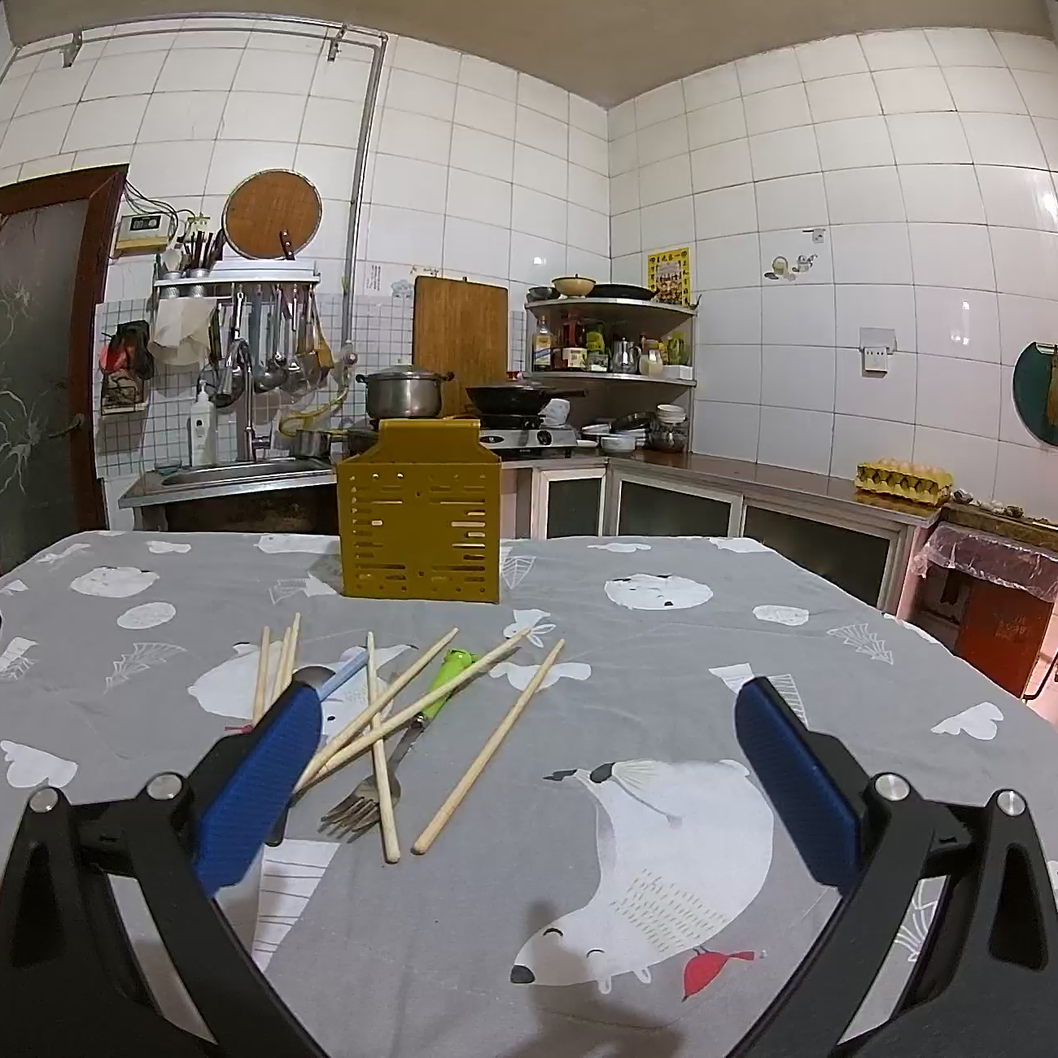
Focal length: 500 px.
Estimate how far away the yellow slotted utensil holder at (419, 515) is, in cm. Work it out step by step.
Real span ~ 15.2 cm
Opposite edges: (338, 511), (500, 511)
Span in pixels = 500 - 338 = 162 px
Depth = focal length * real span / span in pixels = 500 * 15.2 / 162 = 46.9 cm
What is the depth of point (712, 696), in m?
0.31
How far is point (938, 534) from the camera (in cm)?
95.4
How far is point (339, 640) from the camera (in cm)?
37.5
